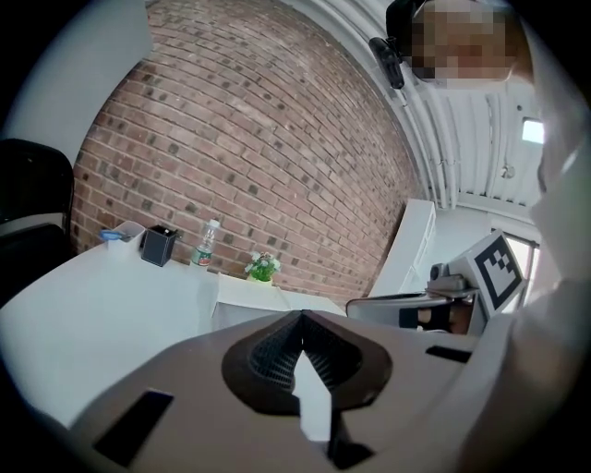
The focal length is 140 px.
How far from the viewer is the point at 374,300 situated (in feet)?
0.43

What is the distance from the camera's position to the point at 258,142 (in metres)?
0.52

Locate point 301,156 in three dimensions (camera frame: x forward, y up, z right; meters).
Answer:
(0.633, 0.409, 0.017)

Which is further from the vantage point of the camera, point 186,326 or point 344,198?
point 344,198

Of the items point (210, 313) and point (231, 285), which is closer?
point (210, 313)

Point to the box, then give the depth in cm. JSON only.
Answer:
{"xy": [248, 300], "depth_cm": 37.7}

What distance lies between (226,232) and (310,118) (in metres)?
0.71

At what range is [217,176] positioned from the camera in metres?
0.48

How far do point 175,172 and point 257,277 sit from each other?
529 mm

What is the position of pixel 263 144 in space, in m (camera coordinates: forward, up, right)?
(0.533, 0.413, -0.151)

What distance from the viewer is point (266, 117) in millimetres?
500

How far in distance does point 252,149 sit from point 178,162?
30.2cm

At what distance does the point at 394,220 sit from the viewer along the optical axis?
126.0 centimetres

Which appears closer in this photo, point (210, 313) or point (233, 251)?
point (210, 313)

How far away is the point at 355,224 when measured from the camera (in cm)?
94.8

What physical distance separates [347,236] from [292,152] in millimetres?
642

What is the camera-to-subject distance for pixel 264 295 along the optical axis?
0.46 m

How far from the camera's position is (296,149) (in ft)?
2.00
